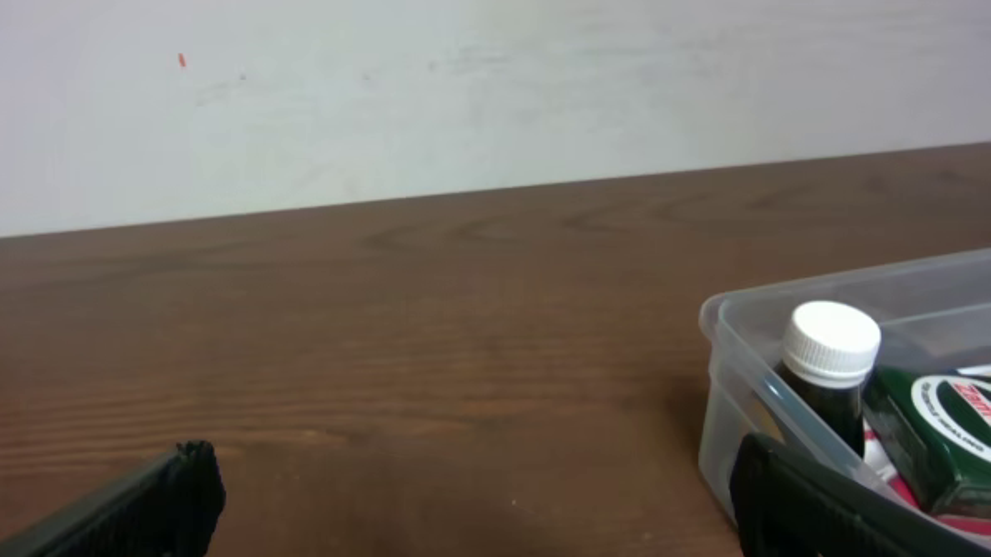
Query: How far to the left or right of where the gripper is pointing is the bottle at pixel (830,348)? No need to be exact.
Result: 138mm to the right
Query: what's the side-to-side gap from the fingers to the green packet at pixel (926,408)
No need to be exact.
Result: 205mm to the right
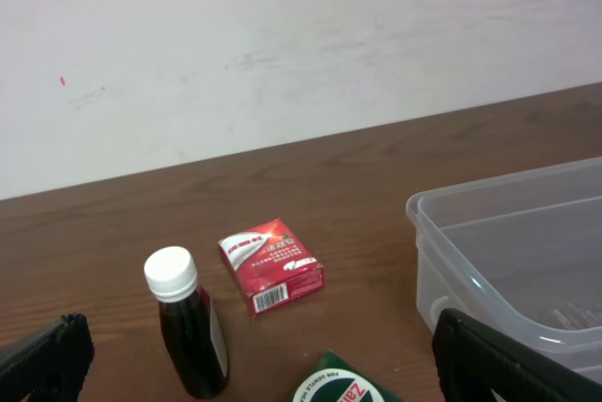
Query: How far to the left or right of where the gripper is pointing is the white cap at pixel (170,268)? No need to be exact.
Result: 50mm to the left
Query: what's the side-to-side gap from the fingers to the container at pixel (512,229)
No need to be exact.
Result: 201mm to the right
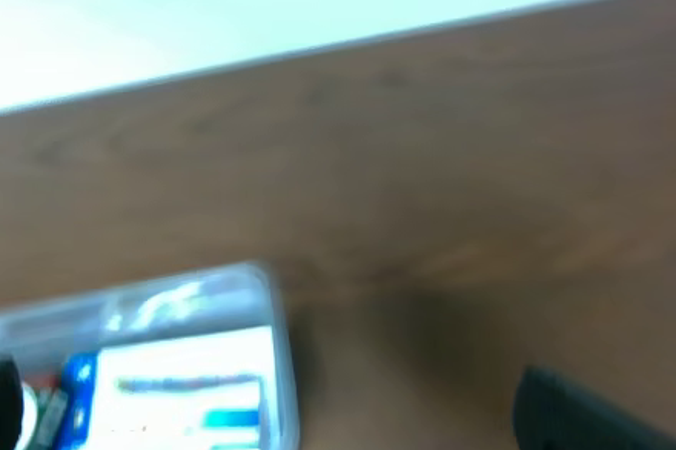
Query: How far to the left or right of where the gripper is pointing is the container at pixel (189,326)? No need to be exact.
Result: 62mm to the left
